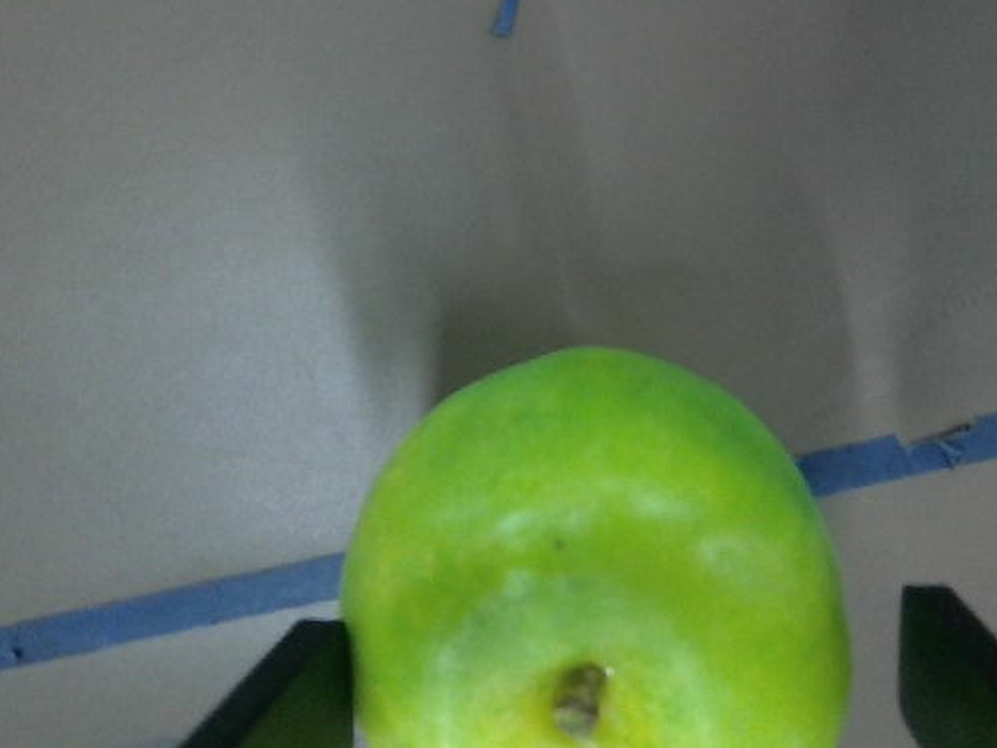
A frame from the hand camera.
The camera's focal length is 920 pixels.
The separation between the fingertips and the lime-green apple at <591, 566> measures 4.6 cm.
